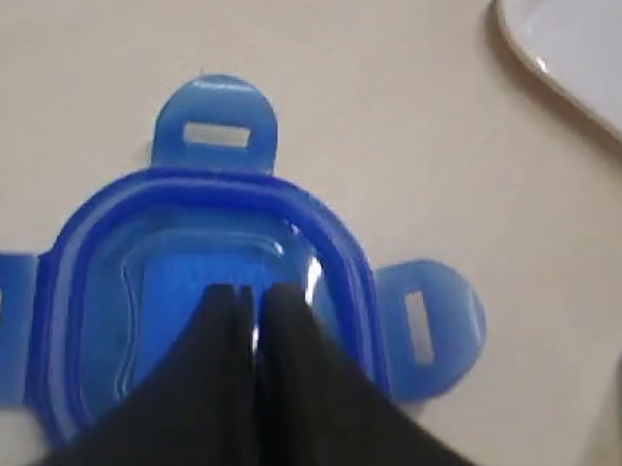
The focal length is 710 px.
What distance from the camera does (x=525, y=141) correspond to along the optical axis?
23.2 centimetres

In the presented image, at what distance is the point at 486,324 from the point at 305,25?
0.11 metres

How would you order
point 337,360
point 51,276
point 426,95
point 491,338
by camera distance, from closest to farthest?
point 337,360, point 51,276, point 491,338, point 426,95

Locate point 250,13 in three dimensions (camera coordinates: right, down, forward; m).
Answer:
(-0.019, -0.070, 0.223)

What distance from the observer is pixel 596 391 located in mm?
200

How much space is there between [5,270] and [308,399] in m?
0.11

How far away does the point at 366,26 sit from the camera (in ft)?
0.77

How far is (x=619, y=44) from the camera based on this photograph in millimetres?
265

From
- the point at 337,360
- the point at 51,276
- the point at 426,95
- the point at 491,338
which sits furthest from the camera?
the point at 426,95

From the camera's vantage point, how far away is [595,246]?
22.2 centimetres

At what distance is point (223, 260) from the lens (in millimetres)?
182

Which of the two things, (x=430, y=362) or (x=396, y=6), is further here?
(x=396, y=6)

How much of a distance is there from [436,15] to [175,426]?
20.4 cm

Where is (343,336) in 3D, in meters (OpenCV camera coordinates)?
(0.008, 0.026, 0.184)

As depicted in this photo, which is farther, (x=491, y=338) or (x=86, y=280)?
(x=491, y=338)

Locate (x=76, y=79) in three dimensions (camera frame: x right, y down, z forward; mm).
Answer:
(-66, -43, 194)

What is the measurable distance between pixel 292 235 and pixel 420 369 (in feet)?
0.15

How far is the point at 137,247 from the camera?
0.18 m

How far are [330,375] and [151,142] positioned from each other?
0.12 metres

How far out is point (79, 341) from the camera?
164 mm

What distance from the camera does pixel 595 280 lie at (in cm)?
21.6

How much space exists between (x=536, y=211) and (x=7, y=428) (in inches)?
6.16
